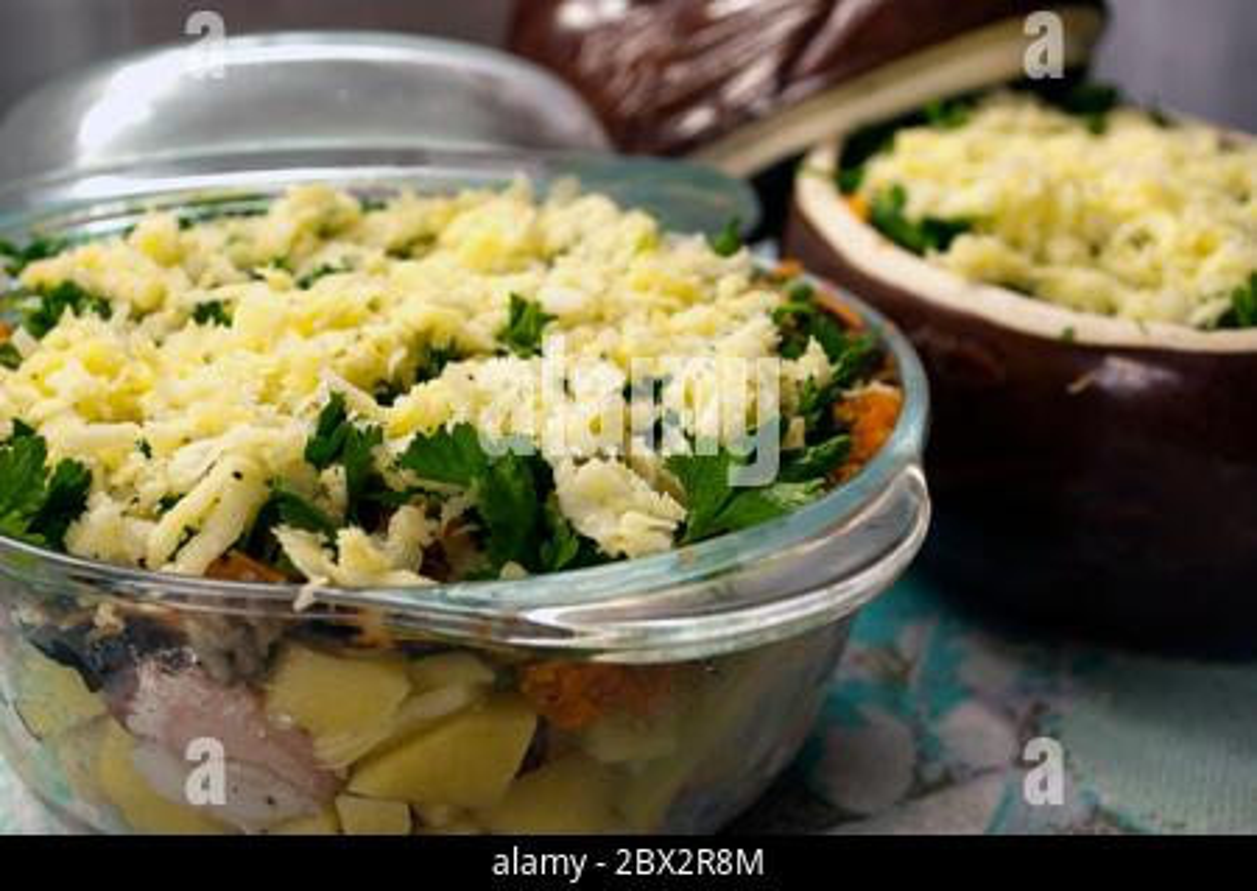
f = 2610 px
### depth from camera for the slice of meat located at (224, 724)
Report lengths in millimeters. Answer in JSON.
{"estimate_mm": 540}

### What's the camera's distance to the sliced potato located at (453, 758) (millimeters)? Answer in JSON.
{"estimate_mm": 539}

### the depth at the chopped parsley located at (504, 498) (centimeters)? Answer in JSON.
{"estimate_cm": 54.1}

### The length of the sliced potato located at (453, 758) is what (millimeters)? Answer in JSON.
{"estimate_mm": 40}

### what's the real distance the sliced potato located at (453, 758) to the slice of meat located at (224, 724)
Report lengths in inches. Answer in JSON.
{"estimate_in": 1.9}

